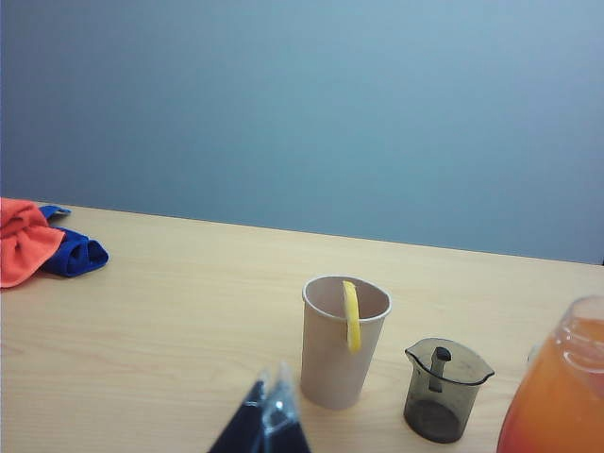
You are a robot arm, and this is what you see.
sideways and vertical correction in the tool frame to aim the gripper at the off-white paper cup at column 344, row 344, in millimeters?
Go 35 mm right and 166 mm down.
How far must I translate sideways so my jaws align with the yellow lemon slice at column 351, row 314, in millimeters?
I'd say 38 mm right.
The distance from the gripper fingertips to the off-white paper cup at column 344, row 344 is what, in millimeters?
253 mm away.
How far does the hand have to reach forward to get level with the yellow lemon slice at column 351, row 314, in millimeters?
176 mm along the approach axis.
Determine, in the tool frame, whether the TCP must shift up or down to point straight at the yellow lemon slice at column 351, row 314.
It's down.
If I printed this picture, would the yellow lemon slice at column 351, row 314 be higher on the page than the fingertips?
Yes.
